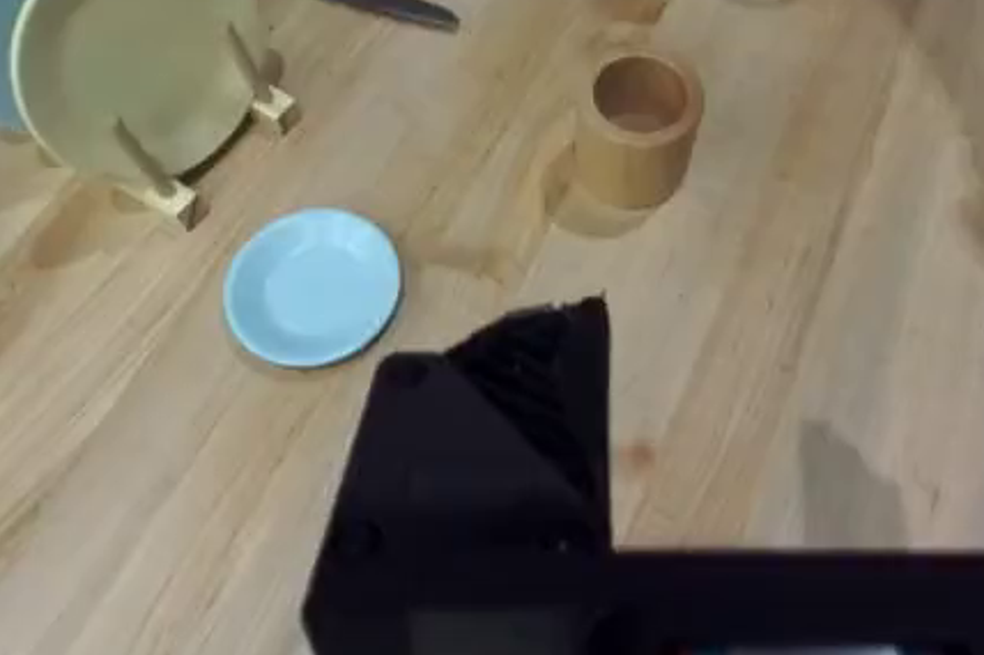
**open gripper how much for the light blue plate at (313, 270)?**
~8 cm

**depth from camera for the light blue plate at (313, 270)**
~40 cm

